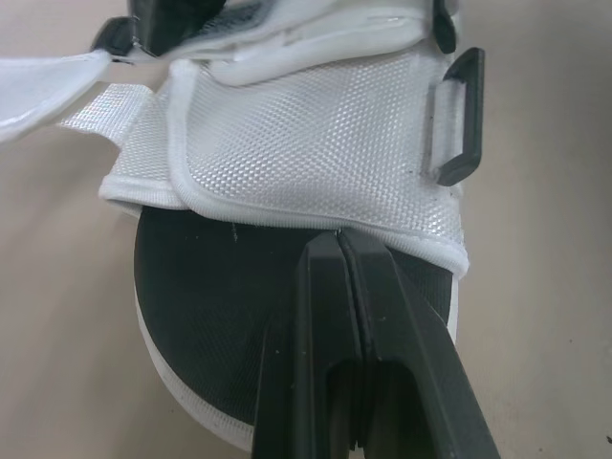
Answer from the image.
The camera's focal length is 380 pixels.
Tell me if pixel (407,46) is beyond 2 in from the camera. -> yes
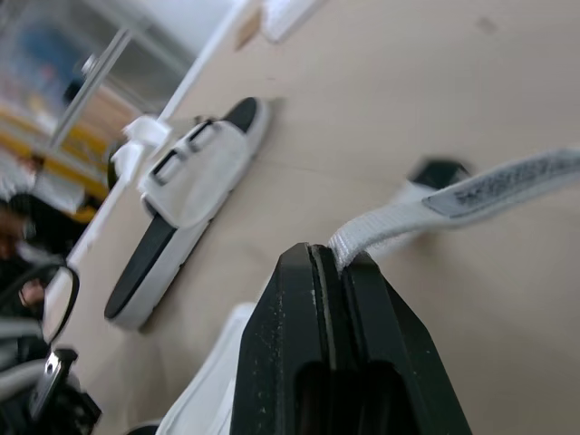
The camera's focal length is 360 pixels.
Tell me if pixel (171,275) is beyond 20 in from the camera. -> no
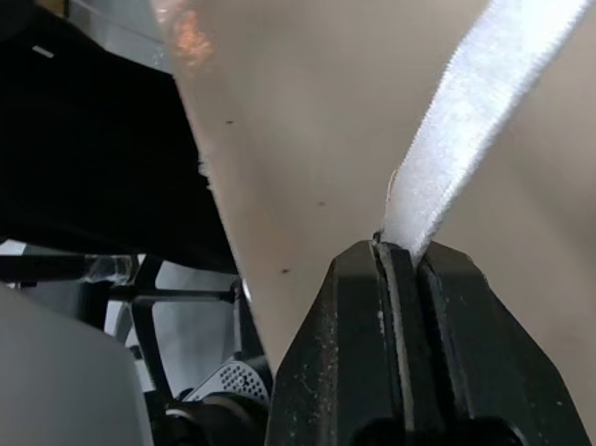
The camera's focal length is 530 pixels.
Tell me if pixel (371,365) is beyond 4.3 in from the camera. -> no
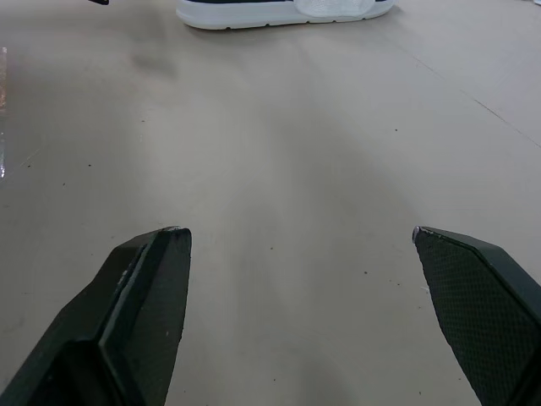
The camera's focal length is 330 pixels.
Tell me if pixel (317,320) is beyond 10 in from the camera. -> no
